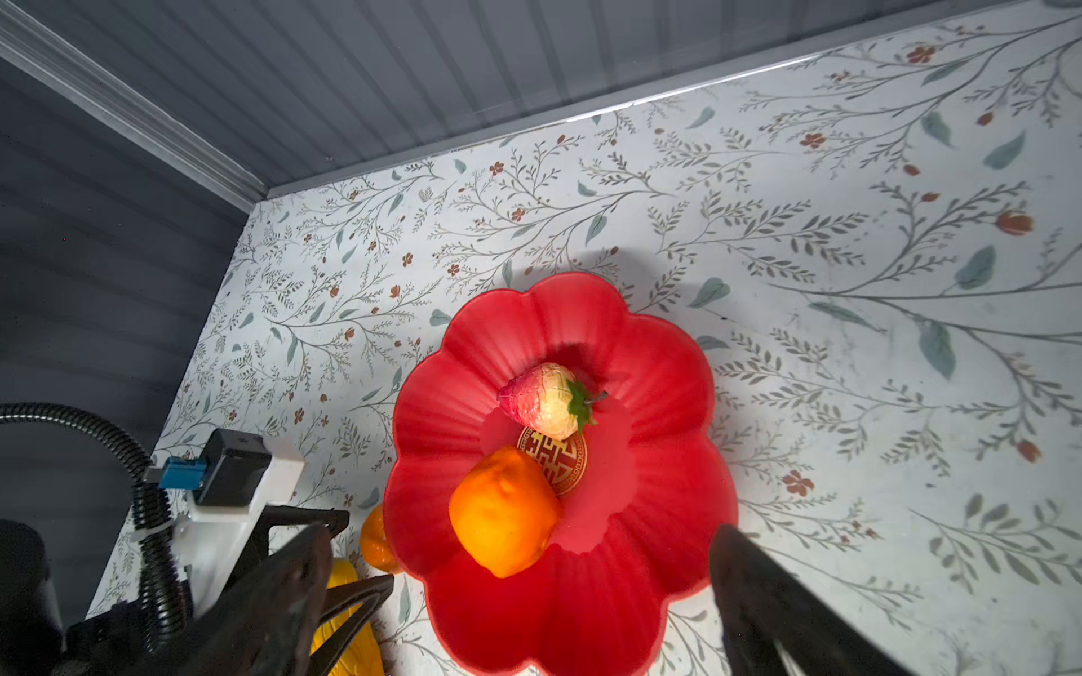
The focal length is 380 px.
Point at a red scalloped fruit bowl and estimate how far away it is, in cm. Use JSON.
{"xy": [572, 616], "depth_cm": 23.9}
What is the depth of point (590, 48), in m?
0.397
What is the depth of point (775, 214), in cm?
29.5
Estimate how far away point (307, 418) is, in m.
0.436
